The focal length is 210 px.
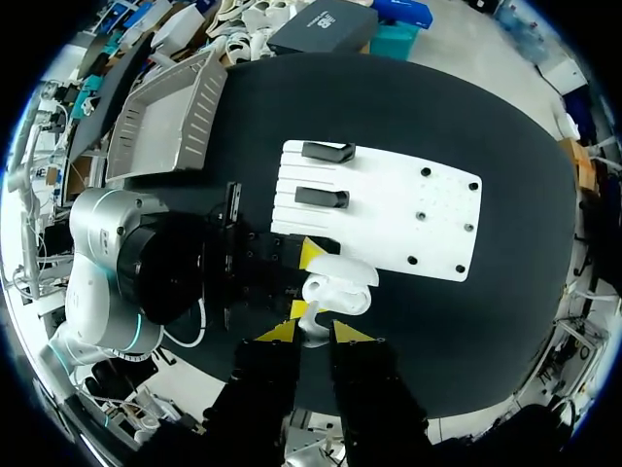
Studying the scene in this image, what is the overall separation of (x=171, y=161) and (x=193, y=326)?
1.098ft

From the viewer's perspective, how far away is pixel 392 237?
0.846ft

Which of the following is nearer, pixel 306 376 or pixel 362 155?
pixel 362 155

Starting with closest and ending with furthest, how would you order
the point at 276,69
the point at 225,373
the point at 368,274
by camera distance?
the point at 368,274
the point at 276,69
the point at 225,373

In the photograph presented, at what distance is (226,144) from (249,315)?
297mm

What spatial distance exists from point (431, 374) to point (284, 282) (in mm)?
342

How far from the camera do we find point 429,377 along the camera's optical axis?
28.2 cm

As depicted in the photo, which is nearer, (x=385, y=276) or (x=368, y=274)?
(x=368, y=274)

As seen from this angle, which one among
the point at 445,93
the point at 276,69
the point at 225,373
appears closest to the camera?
the point at 445,93

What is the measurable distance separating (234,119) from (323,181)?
0.658 ft

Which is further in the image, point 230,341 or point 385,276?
point 230,341

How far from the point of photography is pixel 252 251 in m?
0.151

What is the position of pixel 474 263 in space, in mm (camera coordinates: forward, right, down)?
(243, 243, 29)

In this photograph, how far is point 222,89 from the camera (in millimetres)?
280

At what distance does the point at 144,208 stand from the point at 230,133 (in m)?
0.211

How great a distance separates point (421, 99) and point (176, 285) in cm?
37.6

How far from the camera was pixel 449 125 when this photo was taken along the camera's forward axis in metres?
0.223

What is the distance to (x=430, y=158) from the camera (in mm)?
239

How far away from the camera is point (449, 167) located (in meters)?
0.227

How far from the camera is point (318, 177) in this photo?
0.265 m

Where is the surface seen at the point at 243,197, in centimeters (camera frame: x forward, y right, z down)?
(29.9, -11.1, -7.2)

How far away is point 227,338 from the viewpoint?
347 millimetres

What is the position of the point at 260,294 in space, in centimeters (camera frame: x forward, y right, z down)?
(15.8, -4.4, 4.0)
